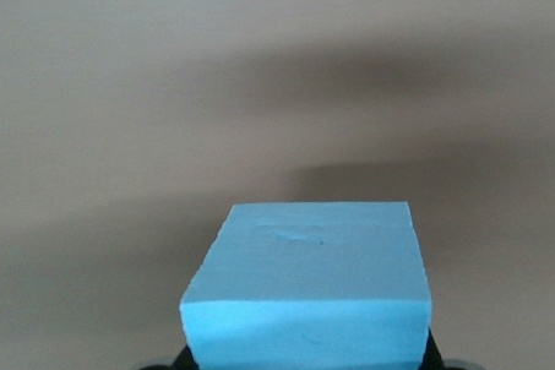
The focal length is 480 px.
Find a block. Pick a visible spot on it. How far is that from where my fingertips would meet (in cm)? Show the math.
Where the fingertips would meet: pixel (317, 331), depth ≈ 16.4 cm
Block: pixel (306, 303), depth ≈ 12.8 cm
Forward = object depth - fingertip depth = 12.8 - 16.4 = -3.6 cm
Right of the fingertips ≈ 0.0 cm
Down from the fingertips ≈ -2.1 cm
Distance = √(forward² + right² + down²) = √((-3.6)² + 0.0² + (-2.1)²) = 4.2 cm
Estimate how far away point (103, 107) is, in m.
0.230
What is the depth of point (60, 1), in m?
0.213
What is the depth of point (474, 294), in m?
0.285
